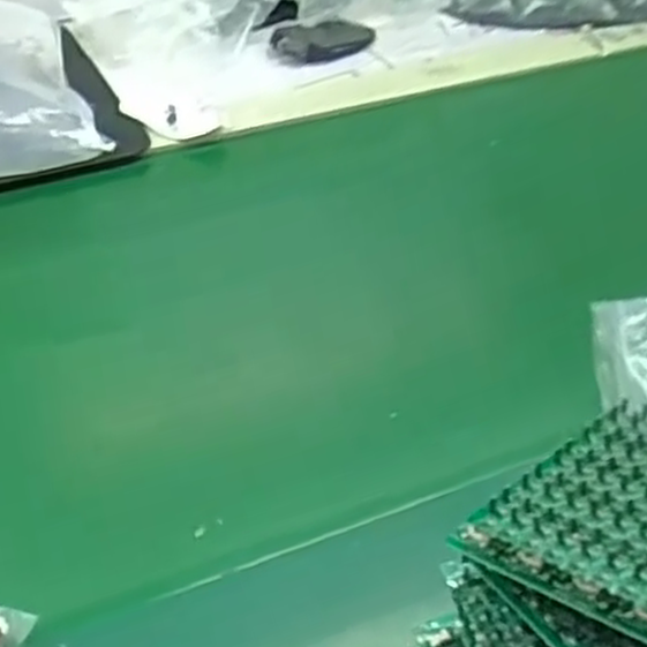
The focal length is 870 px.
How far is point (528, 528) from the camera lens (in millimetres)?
263

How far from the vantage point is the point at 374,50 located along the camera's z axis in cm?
91.0

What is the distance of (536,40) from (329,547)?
671 mm

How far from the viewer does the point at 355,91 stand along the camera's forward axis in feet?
2.785

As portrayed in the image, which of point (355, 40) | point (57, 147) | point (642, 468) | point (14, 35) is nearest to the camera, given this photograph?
point (642, 468)

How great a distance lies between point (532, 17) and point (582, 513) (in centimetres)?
77.3

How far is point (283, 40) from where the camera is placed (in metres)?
0.875

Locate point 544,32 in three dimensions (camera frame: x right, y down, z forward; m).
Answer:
(0.224, -0.297, 0.943)

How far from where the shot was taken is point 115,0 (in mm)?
814

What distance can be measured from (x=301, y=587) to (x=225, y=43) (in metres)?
0.586

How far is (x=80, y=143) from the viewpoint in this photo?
56.6cm

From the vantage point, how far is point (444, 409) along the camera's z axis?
84.5 centimetres

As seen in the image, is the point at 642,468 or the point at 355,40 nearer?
the point at 642,468

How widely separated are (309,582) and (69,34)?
656mm

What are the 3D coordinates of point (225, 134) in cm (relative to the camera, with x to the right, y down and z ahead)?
(-8.4, -16.1, 74.9)

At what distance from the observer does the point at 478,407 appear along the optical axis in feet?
2.705

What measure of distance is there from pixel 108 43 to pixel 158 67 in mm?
54

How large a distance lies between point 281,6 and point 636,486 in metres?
0.751

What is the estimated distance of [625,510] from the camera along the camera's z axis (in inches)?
10.73

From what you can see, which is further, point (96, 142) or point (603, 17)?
point (603, 17)

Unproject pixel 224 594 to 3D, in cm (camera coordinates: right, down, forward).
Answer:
(-5.2, 14.2, 45.1)

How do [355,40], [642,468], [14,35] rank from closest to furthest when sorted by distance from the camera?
[642,468] < [14,35] < [355,40]

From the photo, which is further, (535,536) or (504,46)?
(504,46)
